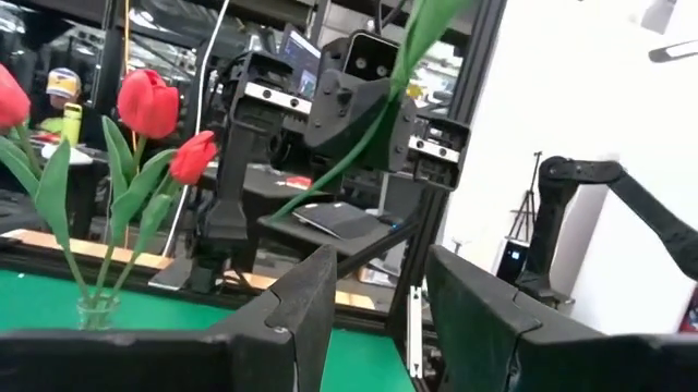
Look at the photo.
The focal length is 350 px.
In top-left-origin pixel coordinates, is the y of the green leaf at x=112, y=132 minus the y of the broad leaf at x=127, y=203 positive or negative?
negative
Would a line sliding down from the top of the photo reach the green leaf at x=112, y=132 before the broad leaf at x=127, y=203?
yes
